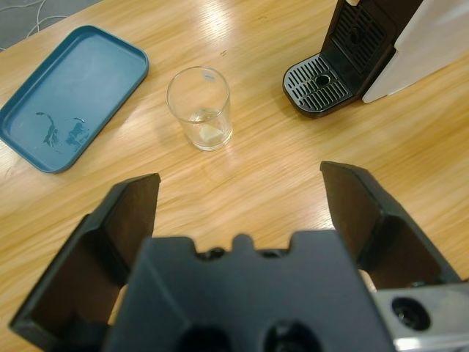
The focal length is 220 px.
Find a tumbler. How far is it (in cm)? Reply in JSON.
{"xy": [199, 108], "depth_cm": 33.3}
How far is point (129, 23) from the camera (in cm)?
37.7
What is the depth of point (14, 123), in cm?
34.2
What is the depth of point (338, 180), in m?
0.10
